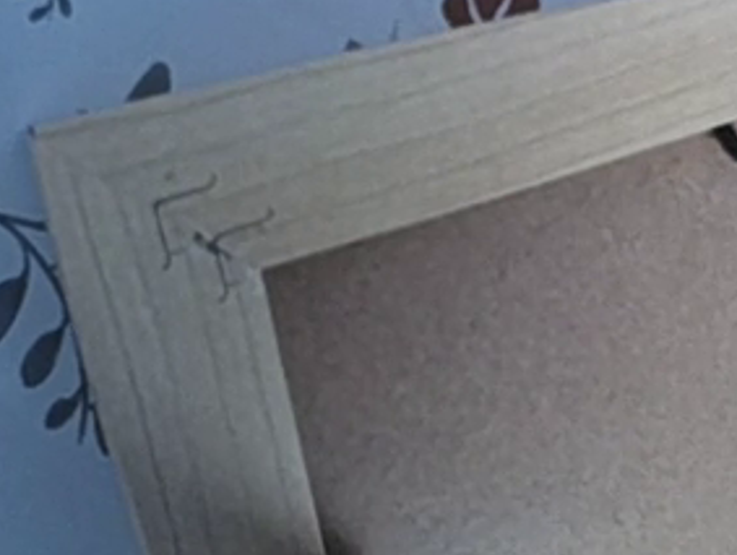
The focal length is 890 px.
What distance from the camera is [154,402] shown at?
0.091 meters

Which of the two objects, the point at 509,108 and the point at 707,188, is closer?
the point at 509,108

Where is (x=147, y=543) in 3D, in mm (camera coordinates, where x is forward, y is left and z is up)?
(93, 24, -30)

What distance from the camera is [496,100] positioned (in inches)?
3.91

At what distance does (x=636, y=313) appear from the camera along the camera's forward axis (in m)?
0.125

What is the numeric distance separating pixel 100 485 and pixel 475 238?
0.056 m

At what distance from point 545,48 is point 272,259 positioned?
0.133 ft

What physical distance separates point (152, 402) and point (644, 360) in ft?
0.239

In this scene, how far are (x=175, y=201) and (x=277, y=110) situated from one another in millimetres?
14

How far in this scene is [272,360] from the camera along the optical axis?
0.096 metres

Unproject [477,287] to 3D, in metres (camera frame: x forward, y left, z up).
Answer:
(0.113, -0.014, -0.001)

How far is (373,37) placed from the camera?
111 mm

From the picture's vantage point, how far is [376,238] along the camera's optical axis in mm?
105

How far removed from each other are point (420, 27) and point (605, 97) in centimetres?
2.6

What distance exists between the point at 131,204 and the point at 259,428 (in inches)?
1.13

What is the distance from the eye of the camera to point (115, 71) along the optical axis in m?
0.099

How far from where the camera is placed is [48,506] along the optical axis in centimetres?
10.4

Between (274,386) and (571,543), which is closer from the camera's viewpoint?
(274,386)

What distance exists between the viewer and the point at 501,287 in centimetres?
11.5

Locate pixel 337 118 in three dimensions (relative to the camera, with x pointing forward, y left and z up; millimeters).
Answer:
(91, 3, 16)
